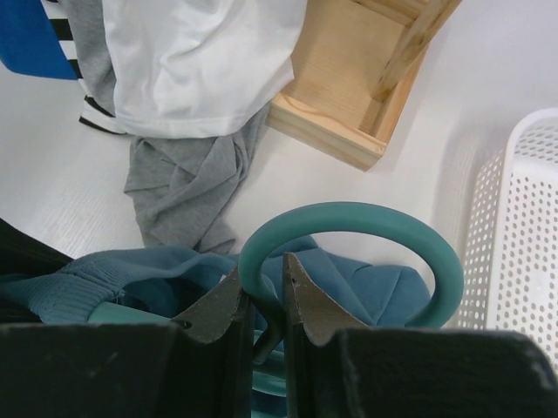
At which pixel can you see a grey garment, and how far away, in millimetres? (183, 187), 353mm
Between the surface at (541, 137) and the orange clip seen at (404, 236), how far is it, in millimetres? Not found
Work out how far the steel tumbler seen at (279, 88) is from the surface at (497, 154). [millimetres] Not in the image
How distant is the surface at (506, 48) from the surface at (335, 221), in millimetres? ~564mm
